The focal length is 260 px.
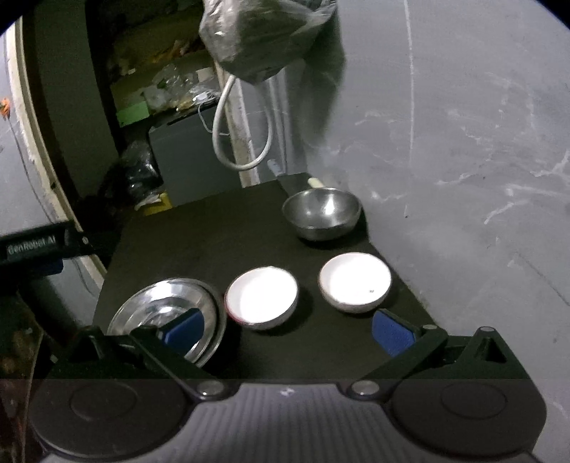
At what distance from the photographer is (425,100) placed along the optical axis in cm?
19.9

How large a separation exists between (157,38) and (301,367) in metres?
2.091

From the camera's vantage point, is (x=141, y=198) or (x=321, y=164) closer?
(x=321, y=164)

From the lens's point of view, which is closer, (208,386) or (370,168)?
(208,386)

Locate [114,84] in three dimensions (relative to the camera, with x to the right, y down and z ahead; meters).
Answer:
(-1.253, -1.168, 1.326)

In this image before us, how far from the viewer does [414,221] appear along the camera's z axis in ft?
0.937

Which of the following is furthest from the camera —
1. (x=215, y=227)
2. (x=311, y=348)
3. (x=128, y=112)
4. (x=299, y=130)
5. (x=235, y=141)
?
(x=128, y=112)

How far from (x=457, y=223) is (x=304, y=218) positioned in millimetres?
261

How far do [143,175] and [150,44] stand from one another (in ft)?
3.224

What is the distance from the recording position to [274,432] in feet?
0.135

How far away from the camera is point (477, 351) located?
0.065 metres

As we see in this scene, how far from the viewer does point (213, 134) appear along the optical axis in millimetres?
631

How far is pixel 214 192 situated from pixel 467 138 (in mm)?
1188

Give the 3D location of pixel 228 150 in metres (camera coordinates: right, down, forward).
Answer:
(-0.273, -0.437, 1.127)

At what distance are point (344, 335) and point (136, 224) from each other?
535mm

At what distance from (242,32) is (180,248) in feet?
1.247

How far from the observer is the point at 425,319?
282 mm

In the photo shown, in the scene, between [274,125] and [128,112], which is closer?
[274,125]

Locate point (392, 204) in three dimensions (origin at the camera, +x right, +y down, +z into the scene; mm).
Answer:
(134, -55, 324)

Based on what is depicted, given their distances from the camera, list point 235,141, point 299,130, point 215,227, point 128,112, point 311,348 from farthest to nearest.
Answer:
point 128,112
point 235,141
point 299,130
point 215,227
point 311,348

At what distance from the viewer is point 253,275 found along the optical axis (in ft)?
1.087

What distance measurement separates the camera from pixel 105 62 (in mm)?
1196

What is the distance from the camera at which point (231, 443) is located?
37 mm
